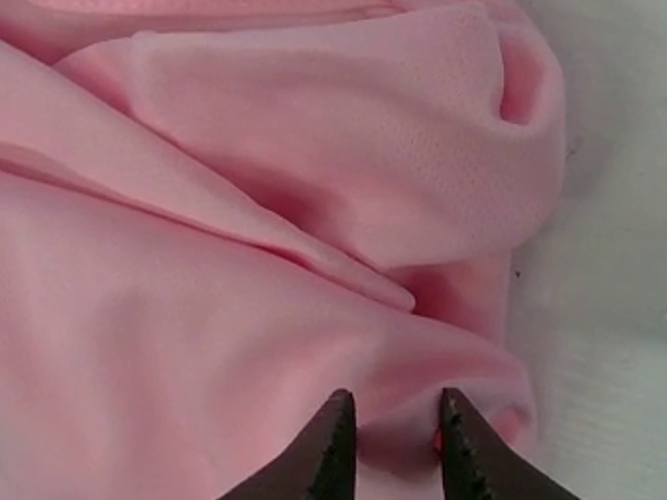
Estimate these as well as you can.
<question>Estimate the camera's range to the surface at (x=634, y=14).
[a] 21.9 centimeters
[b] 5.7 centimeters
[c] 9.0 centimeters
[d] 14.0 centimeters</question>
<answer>[d]</answer>
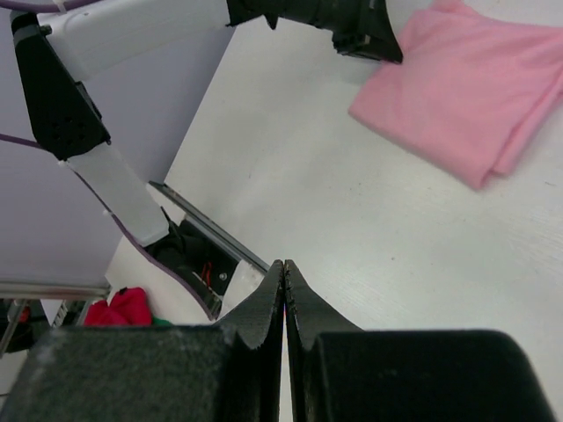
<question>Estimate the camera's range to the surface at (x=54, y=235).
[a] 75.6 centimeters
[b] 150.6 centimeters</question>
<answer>[a]</answer>
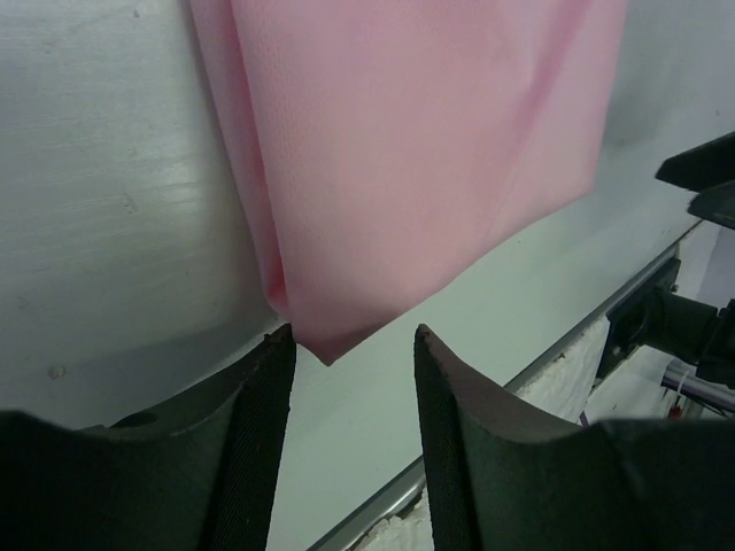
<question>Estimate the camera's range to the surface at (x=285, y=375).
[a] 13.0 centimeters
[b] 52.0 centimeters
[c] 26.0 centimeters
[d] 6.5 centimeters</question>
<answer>[a]</answer>
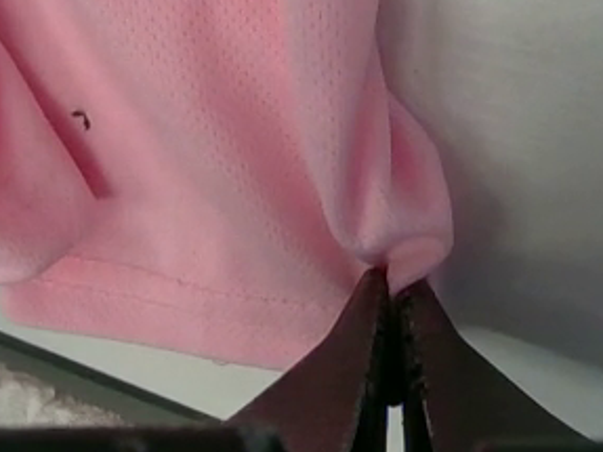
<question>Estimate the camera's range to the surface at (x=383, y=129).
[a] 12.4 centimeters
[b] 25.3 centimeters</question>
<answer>[a]</answer>
